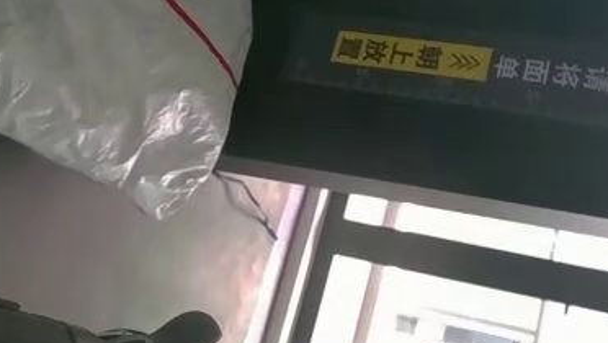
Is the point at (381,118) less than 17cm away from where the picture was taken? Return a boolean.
false

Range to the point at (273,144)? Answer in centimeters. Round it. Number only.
39

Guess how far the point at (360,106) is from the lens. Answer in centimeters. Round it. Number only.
39

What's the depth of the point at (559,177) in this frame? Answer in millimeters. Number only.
349

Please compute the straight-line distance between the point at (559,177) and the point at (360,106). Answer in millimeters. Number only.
110

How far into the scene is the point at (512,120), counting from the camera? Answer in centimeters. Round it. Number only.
36

